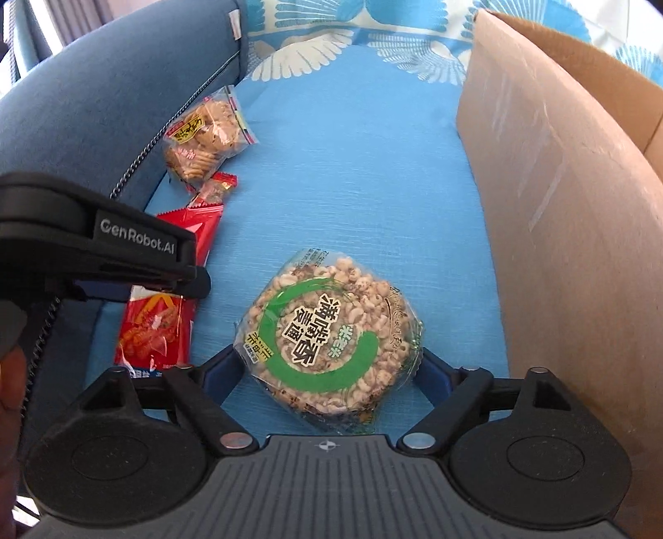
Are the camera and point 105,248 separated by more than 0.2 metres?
nope

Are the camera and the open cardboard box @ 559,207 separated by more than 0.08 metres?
yep

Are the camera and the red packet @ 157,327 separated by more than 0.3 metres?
nope

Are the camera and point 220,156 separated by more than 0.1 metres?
yep

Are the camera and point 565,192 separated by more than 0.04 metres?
yep

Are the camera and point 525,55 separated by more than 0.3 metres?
nope

